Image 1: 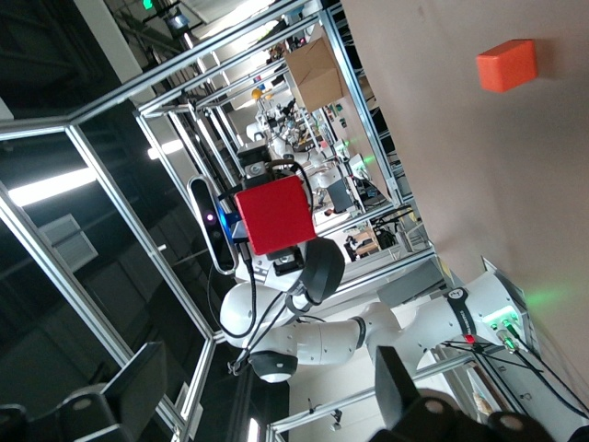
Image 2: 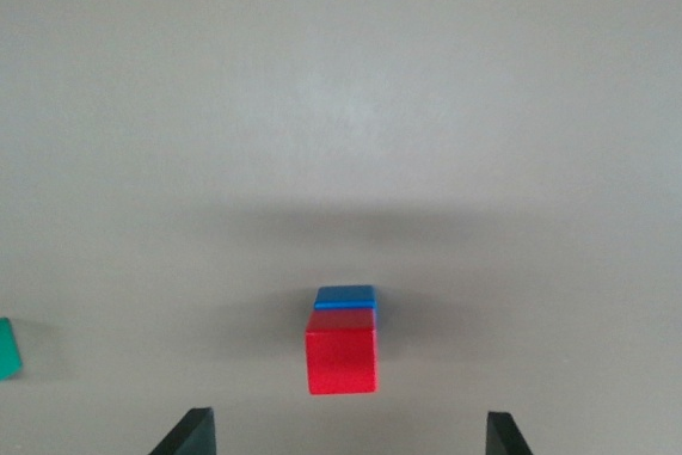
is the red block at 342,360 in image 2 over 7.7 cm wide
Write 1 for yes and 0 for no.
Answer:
0
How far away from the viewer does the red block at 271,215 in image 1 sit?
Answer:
around 29.0 cm
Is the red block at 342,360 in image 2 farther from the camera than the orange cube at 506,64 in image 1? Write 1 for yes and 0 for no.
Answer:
0
